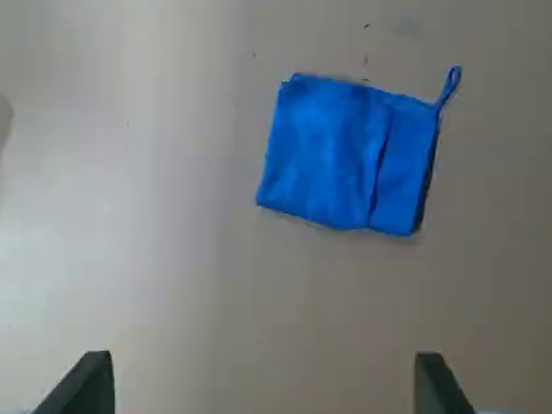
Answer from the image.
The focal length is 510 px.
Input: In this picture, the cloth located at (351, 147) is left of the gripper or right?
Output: The cloth located at (351, 147)? right.
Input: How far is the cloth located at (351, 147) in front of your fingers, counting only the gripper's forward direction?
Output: About 0.383 metres along the axis.
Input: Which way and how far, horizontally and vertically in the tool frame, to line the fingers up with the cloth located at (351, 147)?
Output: Move 0.065 metres right and 0.044 metres up.
